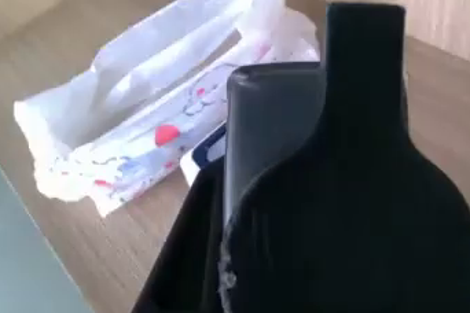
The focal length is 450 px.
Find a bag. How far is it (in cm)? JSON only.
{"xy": [132, 143], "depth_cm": 45.1}
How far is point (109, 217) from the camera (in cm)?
49.6
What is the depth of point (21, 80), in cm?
67.4
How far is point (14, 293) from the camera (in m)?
1.400
